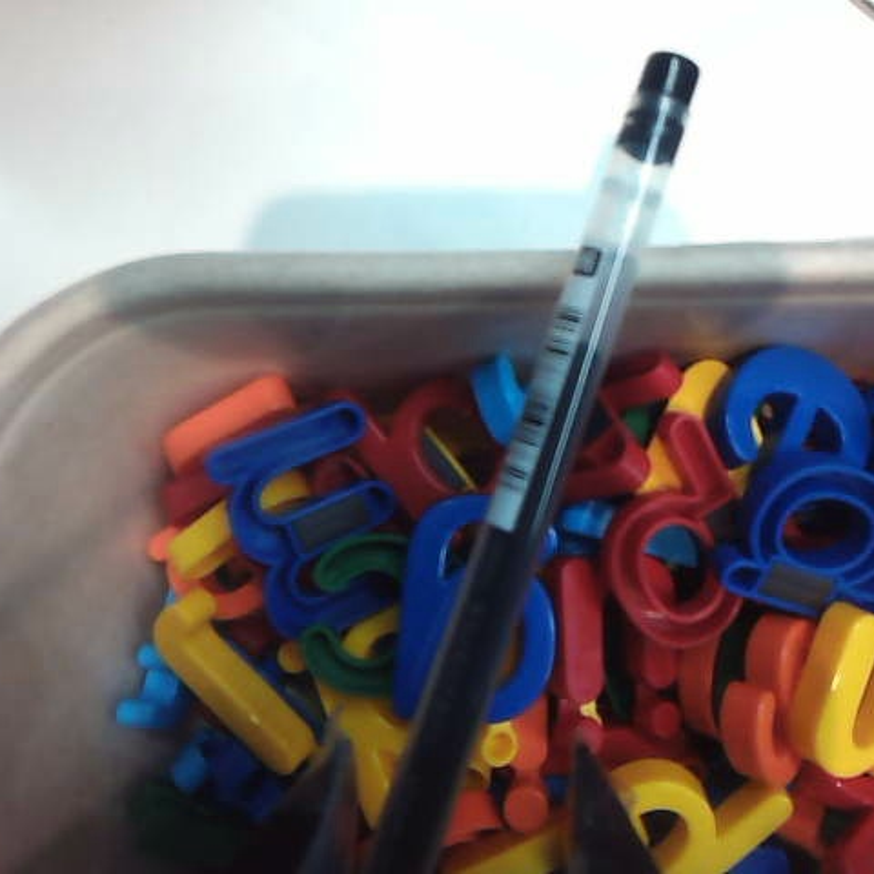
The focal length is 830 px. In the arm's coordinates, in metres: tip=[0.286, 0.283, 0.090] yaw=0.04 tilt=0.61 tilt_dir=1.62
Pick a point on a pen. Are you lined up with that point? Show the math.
Pen: at (590, 304)
Spot straight below the gripper: (457, 756)
Gap right in the image ≈ 0.015 m
Gap up in the image ≈ 0.051 m
Image right, in the arm's axes = (cos(yaw), sin(yaw)) = (cos(0.04), sin(0.04)) = (0.999, 0.040)
Image up, in the arm's axes = (-sin(yaw), cos(yaw)) = (-0.040, 0.999)
Move = gap right × image right + gap up × image up = 0.015 × (0.999, 0.040) + 0.051 × (-0.040, 0.999) = (0.013, 0.052) m
New position = tip + move = (0.286, 0.283) + (0.013, 0.052) = (0.299, 0.335) m
Length of the move = √(0.013² + 0.052²) = 0.054 m
Lined up (within 0.02 m)? 0.054 ≥ 0.02, so no
